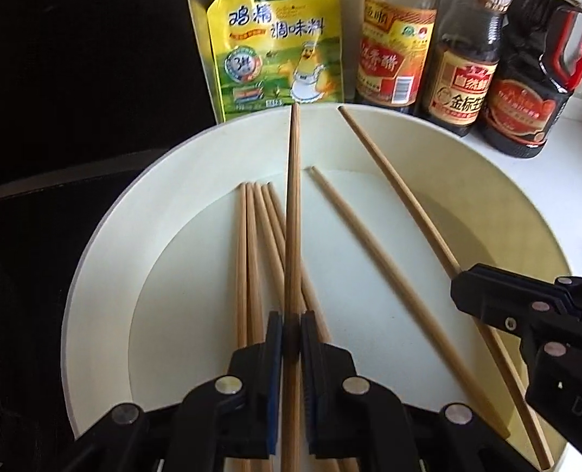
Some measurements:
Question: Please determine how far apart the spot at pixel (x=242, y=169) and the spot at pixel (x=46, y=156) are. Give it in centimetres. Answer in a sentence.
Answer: The vector from the spot at pixel (x=242, y=169) to the spot at pixel (x=46, y=156) has a length of 23.9 cm.

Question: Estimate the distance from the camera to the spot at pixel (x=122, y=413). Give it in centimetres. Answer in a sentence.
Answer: The distance between the lens and the spot at pixel (x=122, y=413) is 6.5 cm.

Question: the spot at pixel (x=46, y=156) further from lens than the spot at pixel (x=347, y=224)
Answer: Yep.

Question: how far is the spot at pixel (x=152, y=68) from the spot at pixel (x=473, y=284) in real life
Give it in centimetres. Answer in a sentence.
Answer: The 3D distance between the spot at pixel (x=473, y=284) and the spot at pixel (x=152, y=68) comes to 27.0 cm.

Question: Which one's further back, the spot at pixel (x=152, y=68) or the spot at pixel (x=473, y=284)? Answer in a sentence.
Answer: Measured from the camera, the farther of the spot at pixel (x=152, y=68) and the spot at pixel (x=473, y=284) is the spot at pixel (x=152, y=68).

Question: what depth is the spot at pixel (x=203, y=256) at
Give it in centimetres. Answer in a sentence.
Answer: The spot at pixel (x=203, y=256) lies at roughly 22.3 cm from the camera.

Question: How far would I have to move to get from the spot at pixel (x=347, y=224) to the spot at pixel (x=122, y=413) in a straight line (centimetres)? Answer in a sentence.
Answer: Between the spot at pixel (x=347, y=224) and the spot at pixel (x=122, y=413), the distance is 19.4 cm.

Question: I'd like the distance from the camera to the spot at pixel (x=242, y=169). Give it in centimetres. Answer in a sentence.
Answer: From where the picture was taken, the spot at pixel (x=242, y=169) is about 24.2 cm away.

